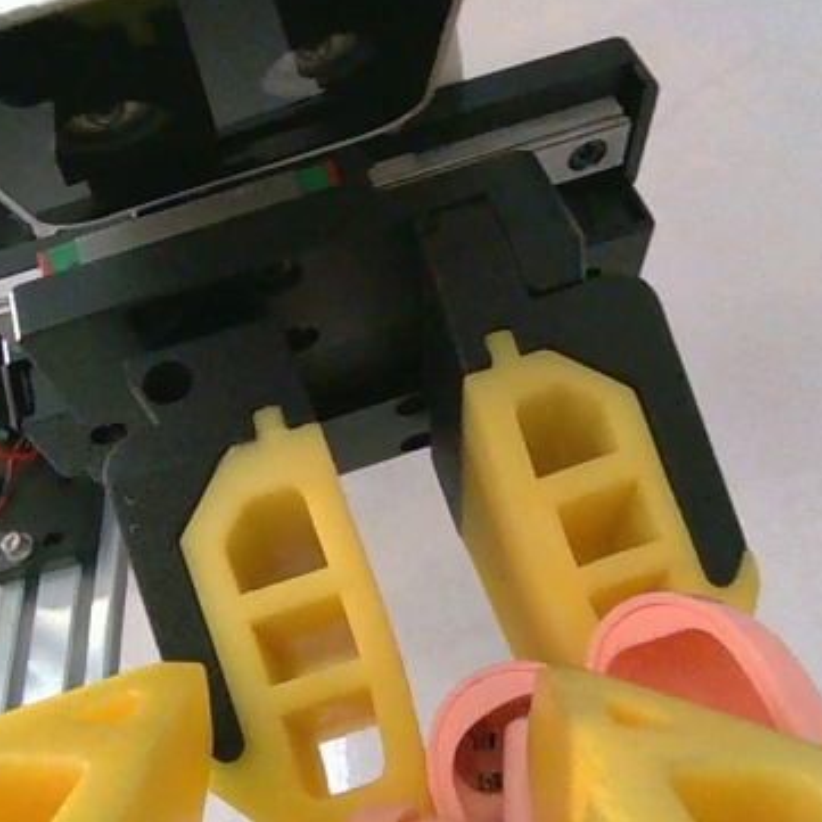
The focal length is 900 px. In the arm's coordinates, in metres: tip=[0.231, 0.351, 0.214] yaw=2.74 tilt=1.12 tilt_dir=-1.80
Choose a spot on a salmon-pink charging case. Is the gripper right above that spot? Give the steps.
Salmon-pink charging case: pixel (700, 650)
Going straight down, the gripper lands at: (383, 715)
Error right in the picture ~ 0.034 m
Error up in the picture ~ 0.005 m
Picture right, in the arm's axes = (cos(yaw), sin(yaw)) = (cos(2.74), sin(2.74)) = (-0.920, 0.391)
Picture up, in the arm's axes = (-sin(yaw), cos(yaw)) = (-0.391, -0.920)
Move = error right * picture right + error up * picture up = 0.034 * (-0.920, 0.391) + 0.005 * (-0.391, -0.920) = (-0.033, 0.009) m
Goal = tip + move = (0.231, 0.351) + (-0.033, 0.009) = (0.198, 0.360) m
Length of the move = sqrt((-0.033)**2 + 0.009**2) = 0.034 m
Lined up (within 0.02 m)? 0.034 >= 0.02, so no
